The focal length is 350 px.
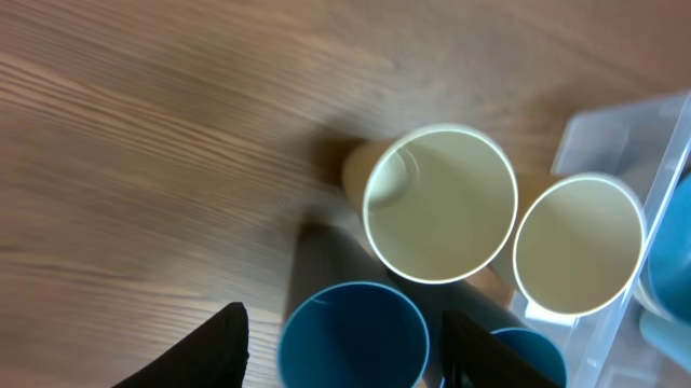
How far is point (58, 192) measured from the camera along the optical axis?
31.8 cm

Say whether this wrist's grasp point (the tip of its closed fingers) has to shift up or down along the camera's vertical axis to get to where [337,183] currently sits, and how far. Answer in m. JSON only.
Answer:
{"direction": "up", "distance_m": 0.045}

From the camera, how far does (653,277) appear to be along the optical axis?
1.256 ft

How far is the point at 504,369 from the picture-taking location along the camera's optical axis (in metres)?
0.062

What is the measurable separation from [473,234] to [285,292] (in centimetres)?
21.8

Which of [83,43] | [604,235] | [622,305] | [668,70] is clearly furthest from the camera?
[668,70]

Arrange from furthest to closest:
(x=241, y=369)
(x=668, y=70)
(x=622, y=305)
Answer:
(x=668, y=70)
(x=622, y=305)
(x=241, y=369)

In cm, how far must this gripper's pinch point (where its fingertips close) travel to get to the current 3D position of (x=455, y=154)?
17.4

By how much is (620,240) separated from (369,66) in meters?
0.249

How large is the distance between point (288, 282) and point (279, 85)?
0.198 metres

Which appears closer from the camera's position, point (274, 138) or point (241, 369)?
point (241, 369)

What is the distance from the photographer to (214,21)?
0.315 m

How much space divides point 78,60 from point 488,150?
346mm

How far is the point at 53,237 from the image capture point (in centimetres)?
32.4

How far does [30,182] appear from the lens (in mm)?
314

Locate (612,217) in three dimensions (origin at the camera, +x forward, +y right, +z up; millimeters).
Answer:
(230, 175, -15)

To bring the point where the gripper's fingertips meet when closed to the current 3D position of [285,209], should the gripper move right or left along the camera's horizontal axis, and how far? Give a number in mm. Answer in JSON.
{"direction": "left", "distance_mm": 61}

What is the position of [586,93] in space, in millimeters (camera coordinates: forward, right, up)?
(380, 262, 112)

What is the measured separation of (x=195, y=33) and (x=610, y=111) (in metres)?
0.435

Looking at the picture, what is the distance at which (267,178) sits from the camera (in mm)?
344

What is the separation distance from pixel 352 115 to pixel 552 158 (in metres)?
0.228

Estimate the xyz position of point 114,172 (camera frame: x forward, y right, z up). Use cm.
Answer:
(32.3, -21.6, 2.1)

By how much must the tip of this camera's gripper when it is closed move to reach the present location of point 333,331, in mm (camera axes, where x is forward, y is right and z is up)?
(195, -11, -79)

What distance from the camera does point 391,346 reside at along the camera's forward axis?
9.67 inches

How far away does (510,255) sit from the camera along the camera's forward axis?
214 mm

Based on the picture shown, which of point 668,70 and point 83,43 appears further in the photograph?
point 668,70

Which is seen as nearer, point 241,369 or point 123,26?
point 241,369
